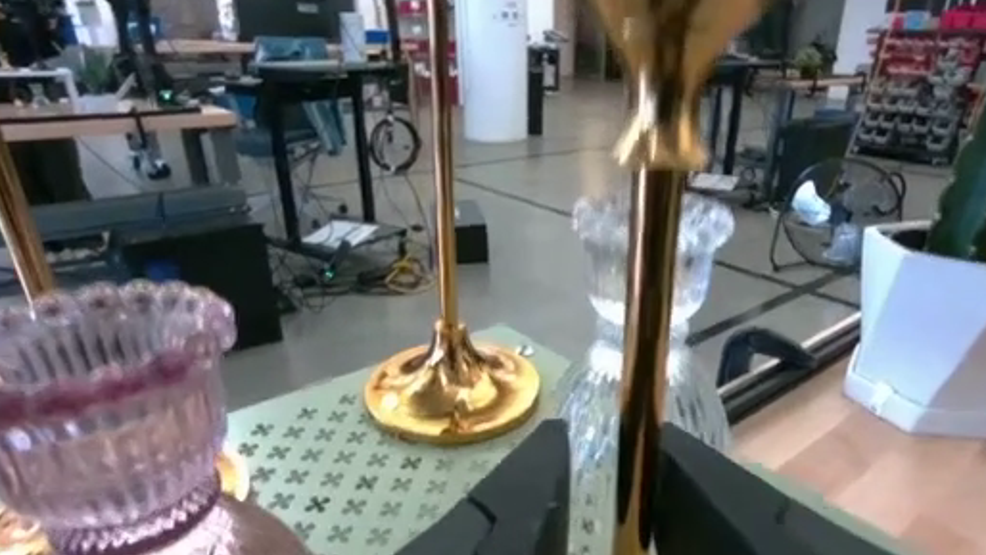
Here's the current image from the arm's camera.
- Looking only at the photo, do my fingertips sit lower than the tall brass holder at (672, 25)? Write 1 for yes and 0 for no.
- 1
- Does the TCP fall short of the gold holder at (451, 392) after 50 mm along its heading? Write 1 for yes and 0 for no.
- 1
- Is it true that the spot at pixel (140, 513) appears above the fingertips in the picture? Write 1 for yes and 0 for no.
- 0
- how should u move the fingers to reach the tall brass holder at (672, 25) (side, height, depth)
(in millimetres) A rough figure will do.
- Right: 2 mm, up: 64 mm, back: 25 mm
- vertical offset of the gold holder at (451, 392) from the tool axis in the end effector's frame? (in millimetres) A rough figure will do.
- Down: 39 mm
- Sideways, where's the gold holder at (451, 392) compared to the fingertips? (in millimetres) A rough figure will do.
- Left: 46 mm
